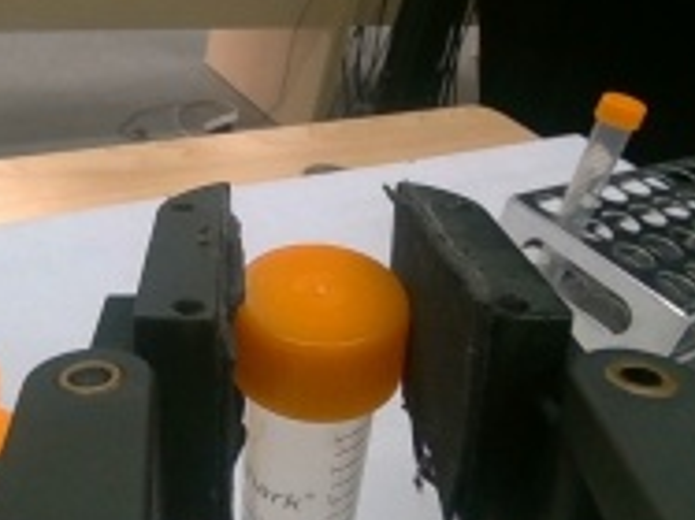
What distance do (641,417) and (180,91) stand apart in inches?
89.68

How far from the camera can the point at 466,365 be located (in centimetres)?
8.2

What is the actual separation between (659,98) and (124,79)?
1.440 m

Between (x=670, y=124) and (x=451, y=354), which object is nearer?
(x=451, y=354)

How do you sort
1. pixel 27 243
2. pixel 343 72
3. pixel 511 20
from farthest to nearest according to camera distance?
pixel 343 72 → pixel 511 20 → pixel 27 243

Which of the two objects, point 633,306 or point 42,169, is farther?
point 42,169

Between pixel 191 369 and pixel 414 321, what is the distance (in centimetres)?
3.1

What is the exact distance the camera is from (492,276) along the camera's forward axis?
8.6 cm

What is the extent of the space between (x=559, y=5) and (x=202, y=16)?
0.712 metres

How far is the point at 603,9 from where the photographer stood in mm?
1386

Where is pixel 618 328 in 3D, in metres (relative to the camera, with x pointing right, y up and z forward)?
(0.122, -0.031, 0.392)

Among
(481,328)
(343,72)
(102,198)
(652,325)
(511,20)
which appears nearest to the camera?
(481,328)

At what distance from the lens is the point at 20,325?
1.163ft

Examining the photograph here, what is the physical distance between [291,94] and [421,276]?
2029 mm

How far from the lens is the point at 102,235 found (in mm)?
427

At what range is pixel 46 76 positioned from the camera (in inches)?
82.81

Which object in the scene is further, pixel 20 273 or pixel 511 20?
pixel 511 20

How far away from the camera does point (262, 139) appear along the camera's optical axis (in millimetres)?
616

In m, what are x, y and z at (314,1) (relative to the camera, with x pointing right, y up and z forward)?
(-0.079, 0.582, 1.811)

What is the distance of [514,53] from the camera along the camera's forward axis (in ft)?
5.154

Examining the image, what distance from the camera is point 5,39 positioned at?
223.6cm

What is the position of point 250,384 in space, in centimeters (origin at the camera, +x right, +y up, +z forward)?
(-1.2, -1.5, 9.4)

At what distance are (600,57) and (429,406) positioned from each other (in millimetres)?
1428
